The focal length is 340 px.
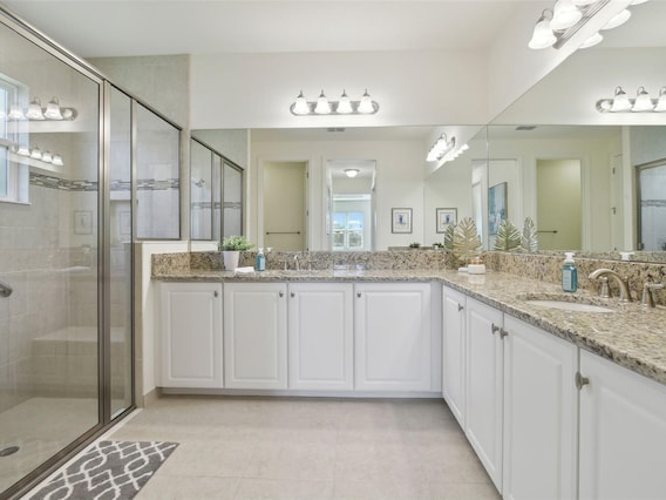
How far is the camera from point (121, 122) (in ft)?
7.41

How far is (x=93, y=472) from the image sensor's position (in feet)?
5.33

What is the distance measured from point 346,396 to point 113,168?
6.94ft

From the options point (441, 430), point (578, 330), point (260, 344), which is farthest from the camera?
point (260, 344)

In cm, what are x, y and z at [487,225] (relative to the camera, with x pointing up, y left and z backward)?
(19, -121, -265)

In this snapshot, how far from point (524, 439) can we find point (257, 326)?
1640 millimetres

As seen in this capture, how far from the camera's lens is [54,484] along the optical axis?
1552 millimetres

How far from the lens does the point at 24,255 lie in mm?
1824

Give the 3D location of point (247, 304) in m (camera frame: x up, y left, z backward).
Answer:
(-0.37, 0.57, -2.30)

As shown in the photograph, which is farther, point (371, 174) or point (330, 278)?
point (371, 174)

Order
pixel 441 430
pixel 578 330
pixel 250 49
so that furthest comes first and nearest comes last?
pixel 250 49
pixel 441 430
pixel 578 330

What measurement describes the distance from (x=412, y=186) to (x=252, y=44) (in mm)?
1661

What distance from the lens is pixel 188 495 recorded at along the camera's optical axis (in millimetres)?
1468

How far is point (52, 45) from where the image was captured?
1679 millimetres

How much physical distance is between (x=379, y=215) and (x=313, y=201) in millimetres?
554

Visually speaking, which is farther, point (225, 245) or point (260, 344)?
point (225, 245)

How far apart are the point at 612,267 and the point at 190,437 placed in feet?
7.46

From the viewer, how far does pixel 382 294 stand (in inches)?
88.3

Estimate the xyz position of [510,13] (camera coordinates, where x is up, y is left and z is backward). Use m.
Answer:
(1.57, -1.19, -2.25)

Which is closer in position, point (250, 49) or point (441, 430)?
point (441, 430)

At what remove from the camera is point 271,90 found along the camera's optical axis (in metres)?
2.76

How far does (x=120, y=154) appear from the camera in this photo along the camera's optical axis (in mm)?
2240

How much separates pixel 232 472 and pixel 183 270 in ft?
5.04
